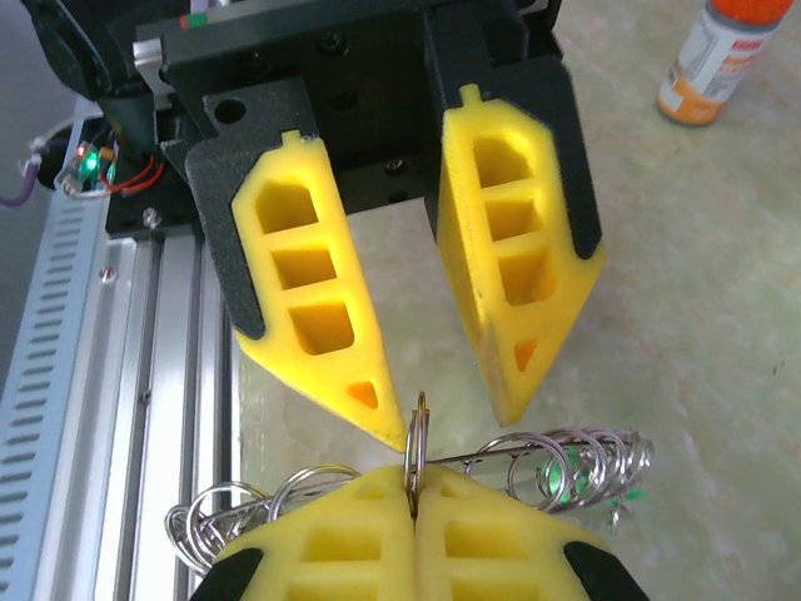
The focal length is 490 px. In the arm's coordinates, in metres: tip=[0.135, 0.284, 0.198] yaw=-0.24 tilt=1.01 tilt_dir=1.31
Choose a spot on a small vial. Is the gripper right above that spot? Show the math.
Small vial: at (732, 30)
Going straight down, the gripper lands at: (407, 569)
Gap right in the picture ≈ 0.236 m
Gap up in the picture ≈ 0.323 m
Picture right, in the arm's axes = (cos(yaw), sin(yaw)) = (cos(-0.24), sin(-0.24)) = (0.971, -0.238)
Picture up, in the arm's axes = (-sin(yaw), cos(yaw)) = (0.238, 0.971)
Move = gap right × picture right + gap up × picture up = 0.236 × (0.971, -0.238) + 0.323 × (0.238, 0.971) = (0.306, 0.257) m
Goal = tip + move = (0.135, 0.284) + (0.306, 0.257) = (0.441, 0.541) m
Length of the move = √(0.306² + 0.257²) = 0.400 m
Lined up (within 0.02 m)? 0.400 ≥ 0.02, so no
